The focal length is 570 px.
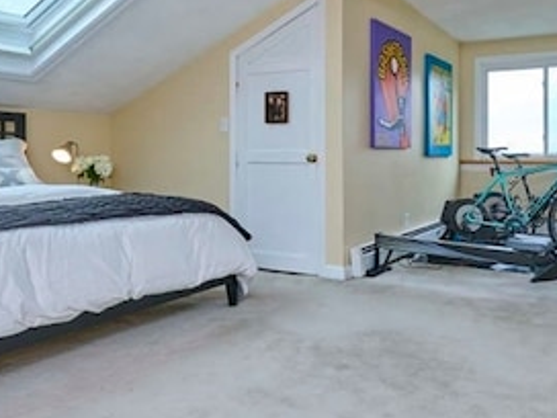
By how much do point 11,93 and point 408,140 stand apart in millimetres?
3428

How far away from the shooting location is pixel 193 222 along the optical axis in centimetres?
349

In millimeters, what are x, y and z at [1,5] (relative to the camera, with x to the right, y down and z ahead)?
(-1974, -1501, 4337)

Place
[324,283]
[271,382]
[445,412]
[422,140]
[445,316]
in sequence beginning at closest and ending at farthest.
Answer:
[445,412] → [271,382] → [445,316] → [324,283] → [422,140]

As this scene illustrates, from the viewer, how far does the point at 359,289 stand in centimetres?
412

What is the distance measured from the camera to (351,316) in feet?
11.4

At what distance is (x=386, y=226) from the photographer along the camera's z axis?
5065 mm

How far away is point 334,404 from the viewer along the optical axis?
2322 mm

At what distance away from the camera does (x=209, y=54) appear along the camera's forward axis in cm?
514

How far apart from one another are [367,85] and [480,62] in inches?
99.3

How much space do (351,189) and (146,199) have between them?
1670mm

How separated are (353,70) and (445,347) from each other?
94.6 inches

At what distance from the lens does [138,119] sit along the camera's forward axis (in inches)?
224

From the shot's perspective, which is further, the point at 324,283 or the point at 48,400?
the point at 324,283

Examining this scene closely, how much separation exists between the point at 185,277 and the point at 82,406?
1038 mm

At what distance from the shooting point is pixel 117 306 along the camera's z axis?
311cm

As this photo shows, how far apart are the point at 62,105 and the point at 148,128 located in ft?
2.47

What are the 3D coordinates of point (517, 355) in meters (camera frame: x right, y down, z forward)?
(1.17, 0.70, 2.72)

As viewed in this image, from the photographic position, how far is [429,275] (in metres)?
4.54

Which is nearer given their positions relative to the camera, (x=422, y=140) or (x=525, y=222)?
(x=525, y=222)

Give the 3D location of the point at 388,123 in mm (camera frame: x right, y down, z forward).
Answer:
(989, -759, 4910)

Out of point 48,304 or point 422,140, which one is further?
point 422,140

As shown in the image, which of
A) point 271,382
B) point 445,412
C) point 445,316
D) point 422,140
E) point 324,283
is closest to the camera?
point 445,412
